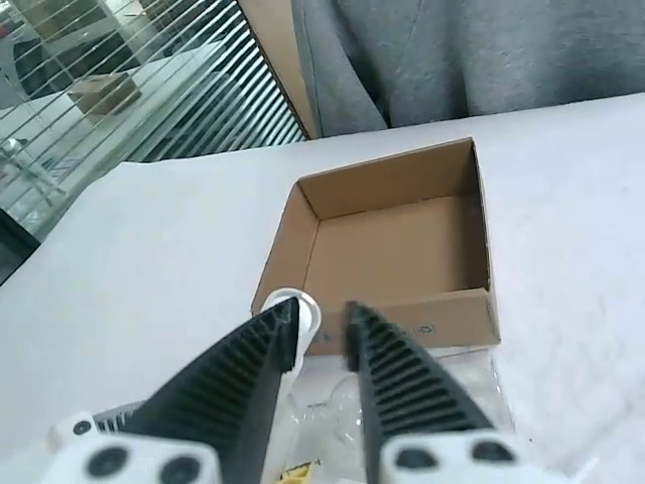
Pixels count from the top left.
Prompt: Is the surface at (317, 457) set back farther from the camera than the surface at (381, 127)? (Y/N)
Response: N.

Prompt: Which is at less depth: the surface at (442, 413) or the surface at (626, 248)? Answer in a sentence.
Response: The surface at (442, 413) sits closer.

Prompt: the surface at (318, 191) further from lens than the surface at (116, 294)
(Y/N)
Response: N.

Prompt: Tell me if the surface at (508, 444) is nearer to the camera than 11cm. (Y/N)
Response: Y.

Prompt: What's the as-the-crow-flies distance from the surface at (116, 294) to the surface at (442, 413)? (in centimetres) Tell me briefly.
Response: Roughly 51.0cm in a straight line.

Prompt: What is the distance between the surface at (381, 127) and the surface at (318, 191), measured point to point? (in centimetres) Answer in a sentence.
Response: I'd say 18.9cm.

